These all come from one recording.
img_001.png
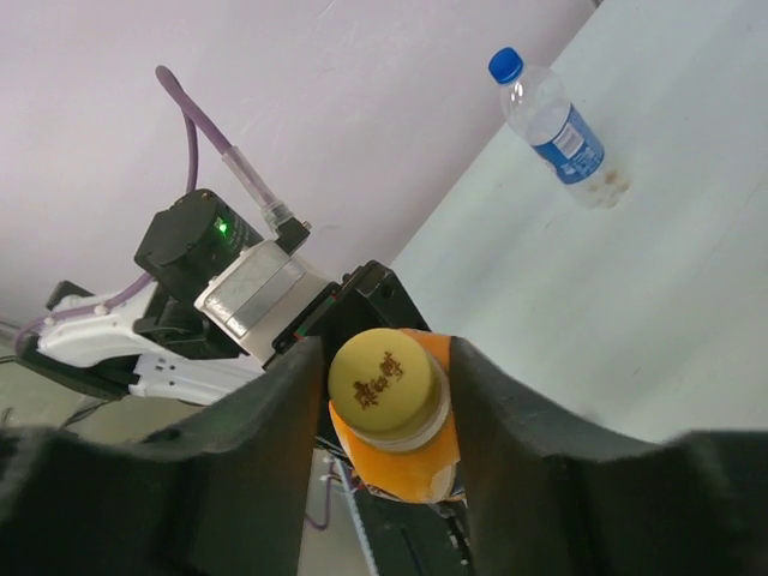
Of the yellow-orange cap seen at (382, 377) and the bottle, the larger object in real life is the bottle.
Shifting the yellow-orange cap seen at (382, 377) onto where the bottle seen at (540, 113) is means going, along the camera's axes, 15.6 cm to the right, 20.4 cm up and 34.8 cm forward.
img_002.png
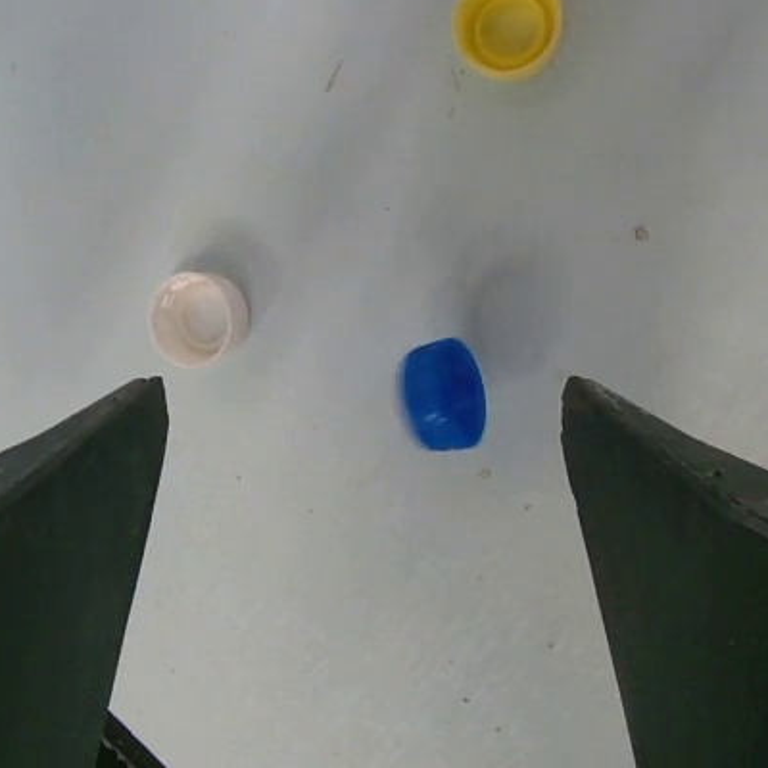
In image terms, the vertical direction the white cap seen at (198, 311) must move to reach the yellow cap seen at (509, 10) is up.
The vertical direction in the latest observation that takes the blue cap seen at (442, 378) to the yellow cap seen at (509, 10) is up.
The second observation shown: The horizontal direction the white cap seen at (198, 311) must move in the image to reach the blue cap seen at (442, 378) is right.
